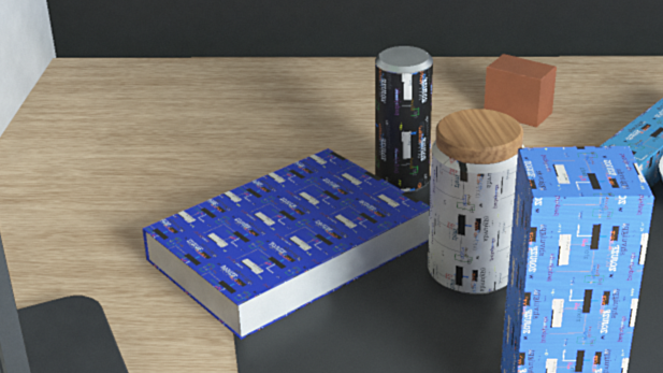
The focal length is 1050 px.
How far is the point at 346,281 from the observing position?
0.899 metres

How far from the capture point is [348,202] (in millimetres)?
944

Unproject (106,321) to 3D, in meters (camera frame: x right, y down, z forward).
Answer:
(-0.182, 0.110, 0.847)

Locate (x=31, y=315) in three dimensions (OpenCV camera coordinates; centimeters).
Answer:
(-24.6, 10.6, 85.5)

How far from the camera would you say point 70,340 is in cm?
82.7

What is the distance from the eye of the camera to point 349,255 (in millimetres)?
888

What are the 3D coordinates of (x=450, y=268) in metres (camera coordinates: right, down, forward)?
(0.097, 0.067, 0.870)

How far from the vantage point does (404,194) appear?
954 mm

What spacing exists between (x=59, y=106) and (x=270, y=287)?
1.567 ft

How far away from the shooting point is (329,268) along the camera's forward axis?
877 mm

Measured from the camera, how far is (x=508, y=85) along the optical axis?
112.3 centimetres

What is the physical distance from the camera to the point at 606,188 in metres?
0.657

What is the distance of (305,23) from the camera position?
1331 millimetres
